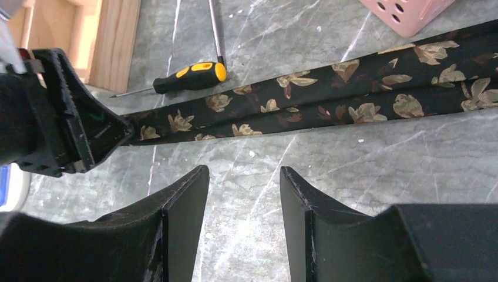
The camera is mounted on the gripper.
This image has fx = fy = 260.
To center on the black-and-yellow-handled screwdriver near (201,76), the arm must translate left.
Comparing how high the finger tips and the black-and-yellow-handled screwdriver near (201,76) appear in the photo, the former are lower.
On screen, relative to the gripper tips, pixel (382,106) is higher.
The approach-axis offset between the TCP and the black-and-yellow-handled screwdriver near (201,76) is 0.121 m.
